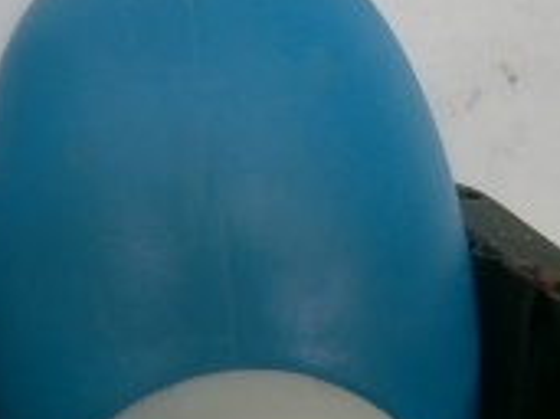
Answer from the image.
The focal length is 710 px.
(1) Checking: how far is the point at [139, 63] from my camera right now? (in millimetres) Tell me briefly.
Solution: Maybe 83 millimetres.
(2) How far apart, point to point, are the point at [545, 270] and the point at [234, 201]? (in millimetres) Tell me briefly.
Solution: Roughly 39 millimetres in a straight line.
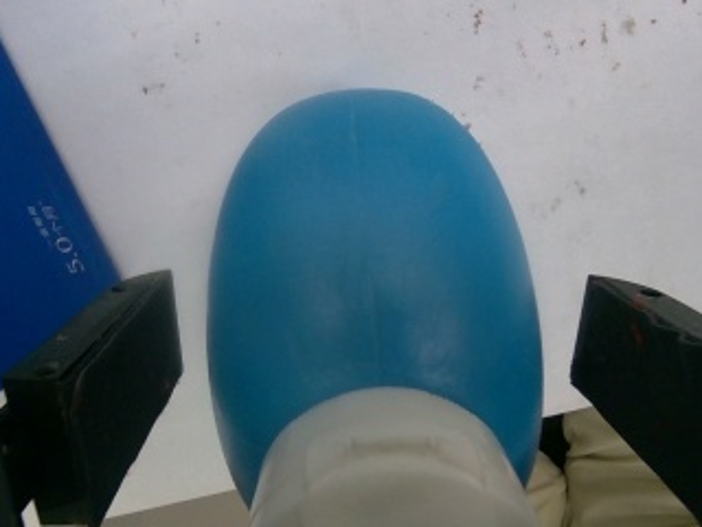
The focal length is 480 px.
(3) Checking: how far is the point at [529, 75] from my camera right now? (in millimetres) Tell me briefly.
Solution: Maybe 224 millimetres.
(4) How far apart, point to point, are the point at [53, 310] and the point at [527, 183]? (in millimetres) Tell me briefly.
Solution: Roughly 221 millimetres in a straight line.
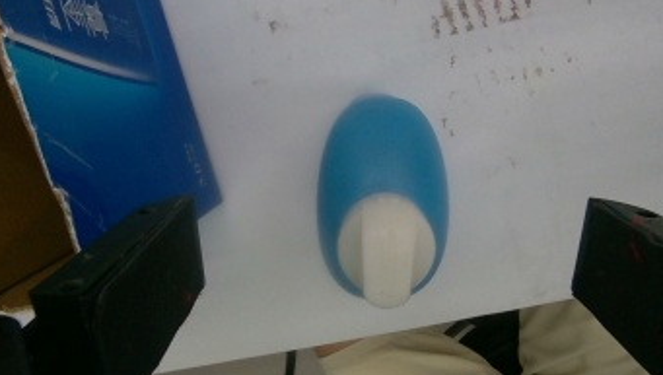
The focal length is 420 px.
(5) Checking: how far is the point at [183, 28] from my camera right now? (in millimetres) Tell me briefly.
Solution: Maybe 310 millimetres.
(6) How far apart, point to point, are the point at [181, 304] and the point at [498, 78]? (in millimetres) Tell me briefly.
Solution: Roughly 298 millimetres in a straight line.
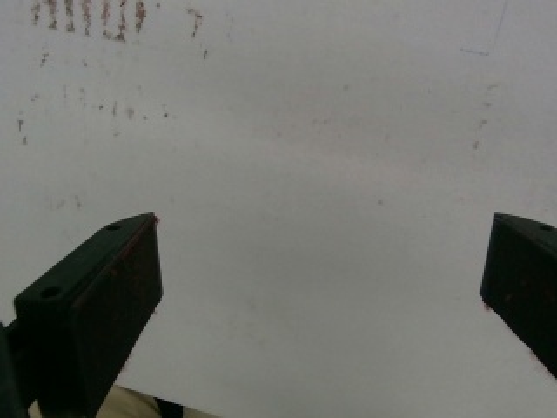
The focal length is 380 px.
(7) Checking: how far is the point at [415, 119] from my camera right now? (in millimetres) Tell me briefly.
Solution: Maybe 212 millimetres.
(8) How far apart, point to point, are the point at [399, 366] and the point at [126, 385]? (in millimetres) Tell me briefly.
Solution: Roughly 199 millimetres in a straight line.
